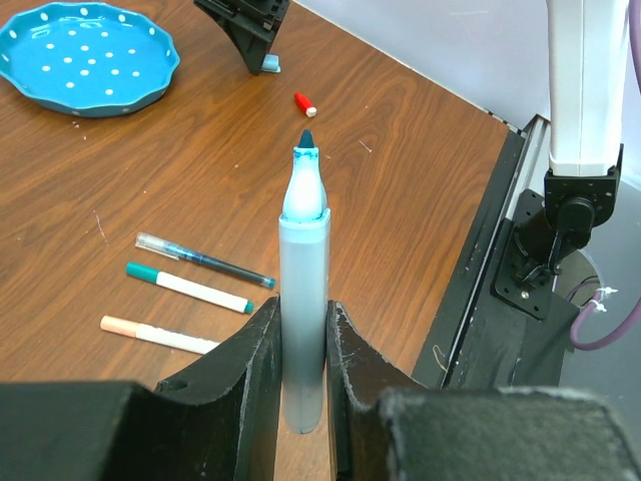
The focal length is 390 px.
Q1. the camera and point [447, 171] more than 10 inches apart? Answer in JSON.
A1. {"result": true}

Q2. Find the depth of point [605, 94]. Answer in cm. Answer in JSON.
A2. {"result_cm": 33.0}

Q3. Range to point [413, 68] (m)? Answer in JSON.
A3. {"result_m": 0.717}

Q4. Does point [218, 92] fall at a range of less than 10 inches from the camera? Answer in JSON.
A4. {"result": false}

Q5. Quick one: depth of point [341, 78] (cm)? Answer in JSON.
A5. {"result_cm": 59.6}

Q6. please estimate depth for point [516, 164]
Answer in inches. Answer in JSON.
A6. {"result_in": 23.9}

